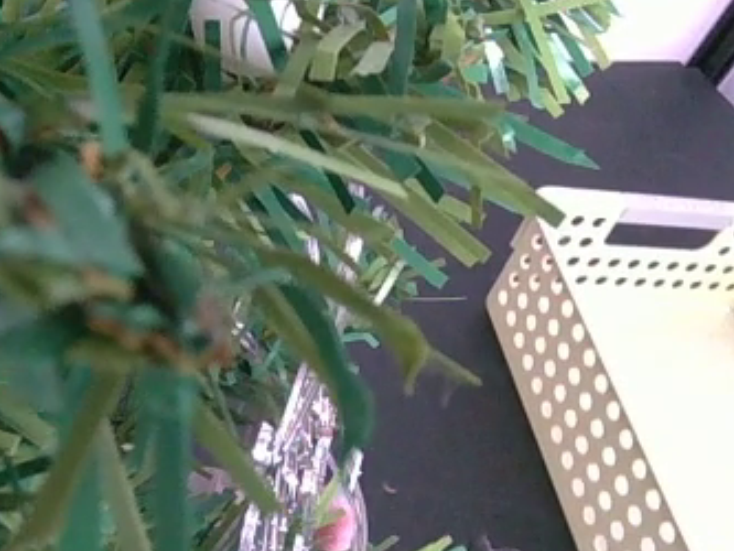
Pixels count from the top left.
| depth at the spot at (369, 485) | 16.3 inches. |
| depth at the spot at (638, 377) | 20.5 inches. |
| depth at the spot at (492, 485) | 17.3 inches. |
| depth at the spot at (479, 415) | 18.3 inches. |
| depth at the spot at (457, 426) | 18.0 inches. |
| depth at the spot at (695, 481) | 19.0 inches. |
